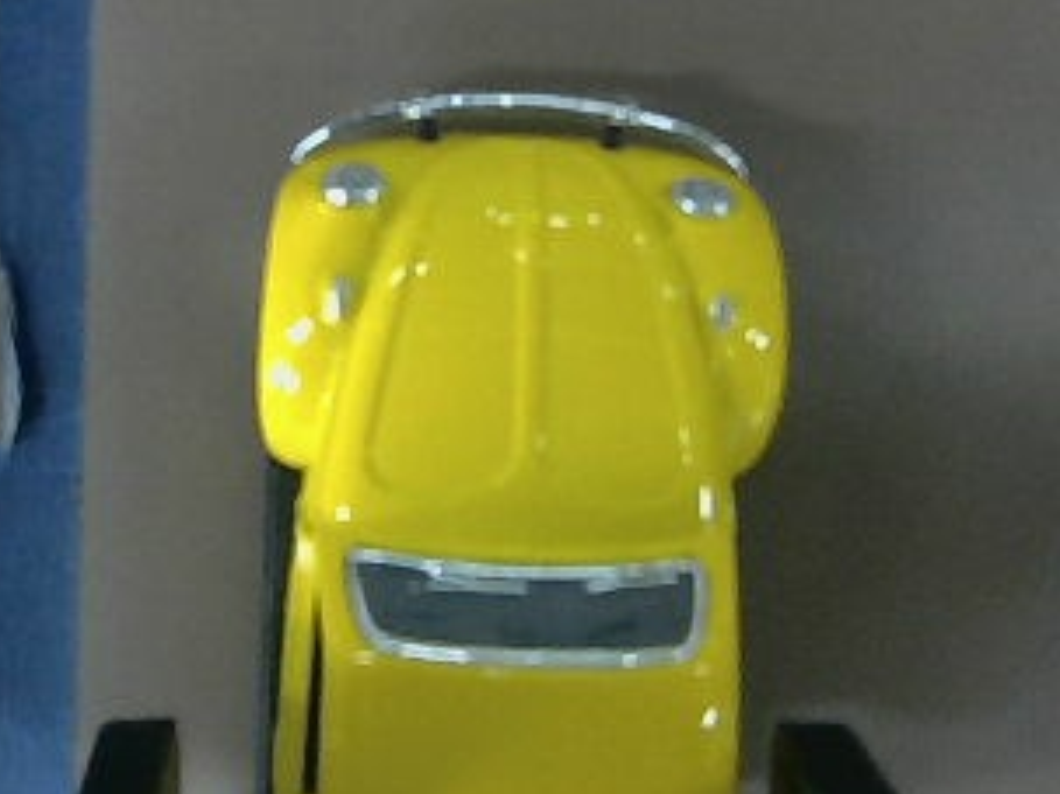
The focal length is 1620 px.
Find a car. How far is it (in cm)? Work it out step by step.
Pixel: (526, 288)
Endpoints: (277, 573), (735, 581)
Size in pixels = sqrt((735 - 277)^2 + (581 - 573)^2) = 458 px
Physical size ≈ 4.1 cm
Distance from the camera = focal length * physical size / size in pixels = 1620 * 4.1 / 458 = 14.5 cm
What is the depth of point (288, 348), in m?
0.147
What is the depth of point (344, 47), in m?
0.167
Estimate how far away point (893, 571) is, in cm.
17.4
